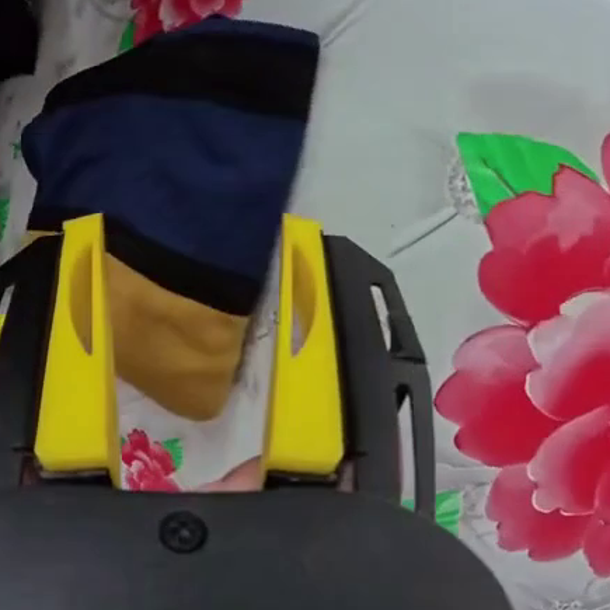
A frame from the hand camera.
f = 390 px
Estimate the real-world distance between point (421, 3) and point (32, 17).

Approximately 48.9cm

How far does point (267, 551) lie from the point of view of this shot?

Approximately 5.0cm

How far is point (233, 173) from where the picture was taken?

Approximately 22.0cm

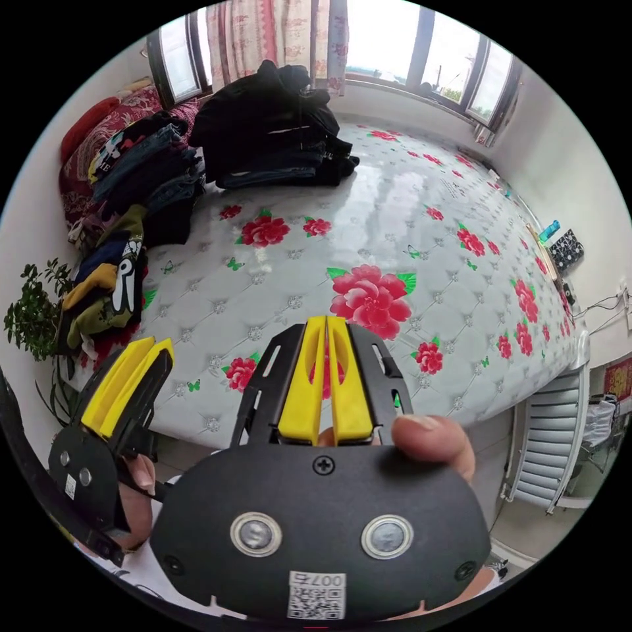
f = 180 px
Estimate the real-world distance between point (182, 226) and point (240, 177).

Approximately 26.9cm

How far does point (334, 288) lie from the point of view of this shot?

Approximately 44.9cm

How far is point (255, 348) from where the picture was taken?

Approximately 40.2cm

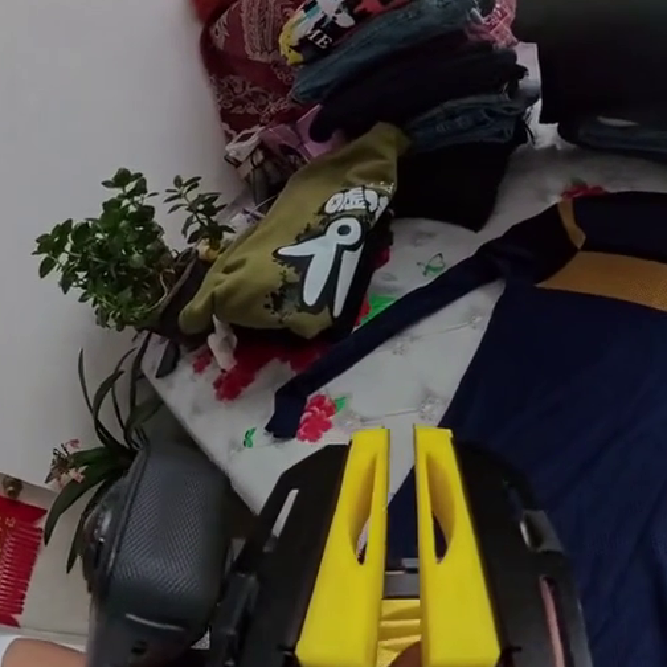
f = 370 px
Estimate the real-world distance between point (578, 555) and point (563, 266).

Approximately 38.2cm

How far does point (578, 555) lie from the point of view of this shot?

Approximately 25.0cm

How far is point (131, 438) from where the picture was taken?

Approximately 107.9cm

